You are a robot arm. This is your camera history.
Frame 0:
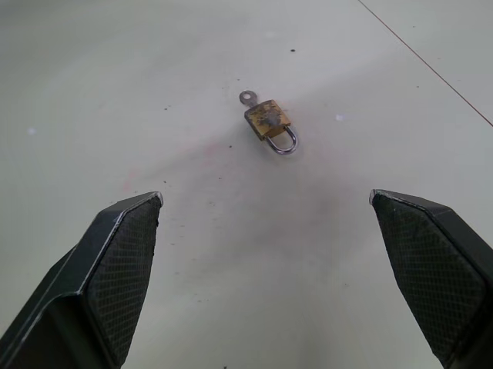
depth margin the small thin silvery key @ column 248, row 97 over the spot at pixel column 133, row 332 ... 13.9 cm.
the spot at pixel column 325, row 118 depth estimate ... 20.2 cm.
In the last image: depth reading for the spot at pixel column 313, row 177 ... 18.2 cm.
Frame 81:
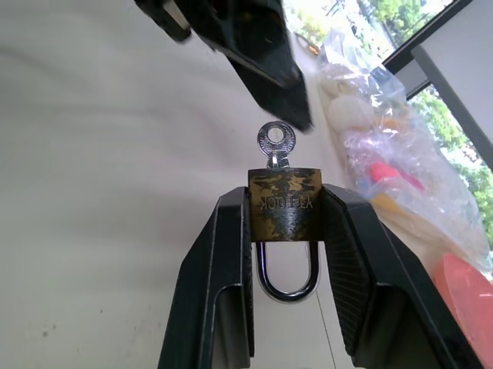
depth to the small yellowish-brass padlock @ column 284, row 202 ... 9.4 cm.
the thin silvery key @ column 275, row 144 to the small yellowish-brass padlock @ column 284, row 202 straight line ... 2.3 cm.
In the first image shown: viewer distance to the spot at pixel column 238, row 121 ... 20.5 cm.
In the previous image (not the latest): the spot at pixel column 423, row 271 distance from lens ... 7.4 cm.
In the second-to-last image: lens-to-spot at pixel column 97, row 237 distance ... 6.7 cm.
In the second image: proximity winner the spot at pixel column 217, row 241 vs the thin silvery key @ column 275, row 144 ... The spot at pixel column 217, row 241.
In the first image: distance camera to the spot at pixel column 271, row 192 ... 18.0 cm.
